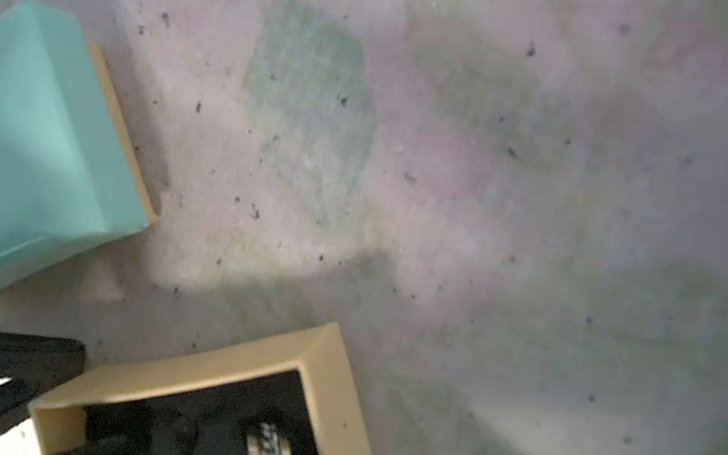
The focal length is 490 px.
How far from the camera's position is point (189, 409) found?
11.6 centimetres

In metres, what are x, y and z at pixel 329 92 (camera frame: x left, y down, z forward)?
(0.009, -0.029, 0.117)

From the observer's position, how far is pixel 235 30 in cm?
11.9

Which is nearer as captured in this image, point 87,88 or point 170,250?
point 87,88

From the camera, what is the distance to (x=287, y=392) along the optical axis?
4.54 inches

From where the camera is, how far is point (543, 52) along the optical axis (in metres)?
0.111

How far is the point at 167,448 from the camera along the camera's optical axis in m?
0.116

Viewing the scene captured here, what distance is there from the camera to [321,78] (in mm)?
117

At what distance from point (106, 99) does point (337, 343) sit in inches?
3.14

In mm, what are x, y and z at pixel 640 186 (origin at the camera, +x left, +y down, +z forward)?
(-52, -7, 111)

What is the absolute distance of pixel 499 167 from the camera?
114 mm

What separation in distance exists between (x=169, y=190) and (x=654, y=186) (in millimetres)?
108

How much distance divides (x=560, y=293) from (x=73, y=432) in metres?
0.121

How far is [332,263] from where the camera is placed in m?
0.120

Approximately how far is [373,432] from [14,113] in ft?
0.359

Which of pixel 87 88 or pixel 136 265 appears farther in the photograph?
pixel 136 265
